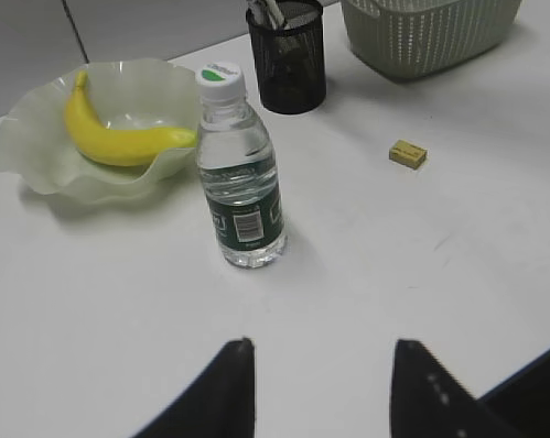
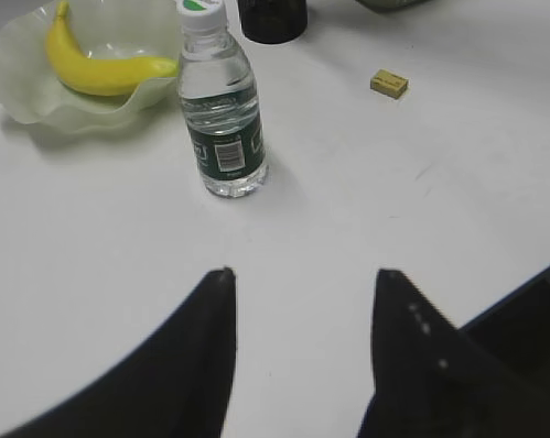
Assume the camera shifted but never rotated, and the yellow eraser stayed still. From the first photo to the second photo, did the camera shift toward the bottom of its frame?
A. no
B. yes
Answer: B. yes
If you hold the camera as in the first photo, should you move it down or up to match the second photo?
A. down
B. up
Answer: A. down
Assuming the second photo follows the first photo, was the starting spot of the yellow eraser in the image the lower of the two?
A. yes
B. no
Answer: A. yes
